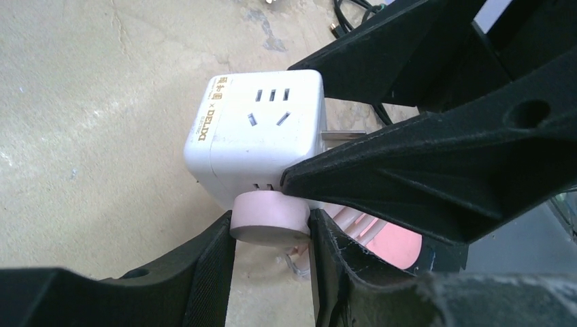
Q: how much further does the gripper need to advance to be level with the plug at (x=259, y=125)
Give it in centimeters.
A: 1.3 cm
